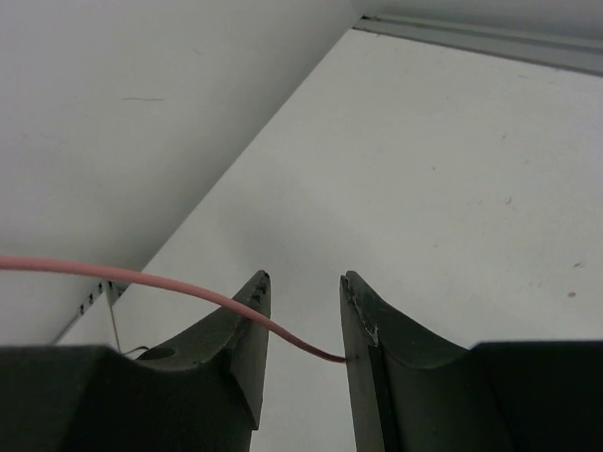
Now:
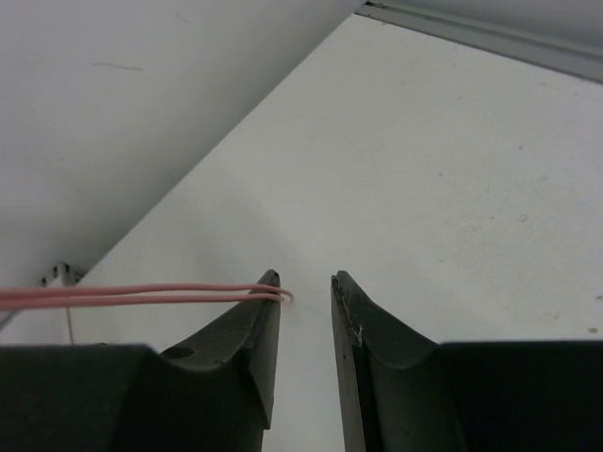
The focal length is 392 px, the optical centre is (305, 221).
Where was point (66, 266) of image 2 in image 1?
[109, 282]
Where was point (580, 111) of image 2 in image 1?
[556, 98]
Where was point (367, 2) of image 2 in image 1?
[363, 16]
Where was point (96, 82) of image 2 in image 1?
[125, 115]
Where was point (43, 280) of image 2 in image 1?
[90, 296]
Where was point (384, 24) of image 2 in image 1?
[378, 35]
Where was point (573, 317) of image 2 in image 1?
[554, 285]
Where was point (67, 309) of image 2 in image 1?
[113, 320]
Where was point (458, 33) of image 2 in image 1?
[446, 37]
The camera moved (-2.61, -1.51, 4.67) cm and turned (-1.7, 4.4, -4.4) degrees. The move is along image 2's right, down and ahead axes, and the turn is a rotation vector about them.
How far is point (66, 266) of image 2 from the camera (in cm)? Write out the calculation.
In image 1: (109, 282)
Lens distortion: small
With the camera's turn undone = (109, 282) rotated by (1.7, -4.4, 4.4) degrees = (67, 256)
Shift in y = 256 − 266 = -10 px
Pixels from centre = 256 − 221 = 35 px
Depth = (focal length × move down − pixels from centre × move ahead) / shift = (392 × (-1.51) − 35 × 4.67) / (-10) = (-591.92 − 163.45) / (-10) = -755.37 / (-10) = 75.5 cm
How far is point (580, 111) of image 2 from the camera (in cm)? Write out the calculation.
In image 1: (556, 98)
Lens distortion: too large to triangulate
Depth by eye ≈ 37.8 cm
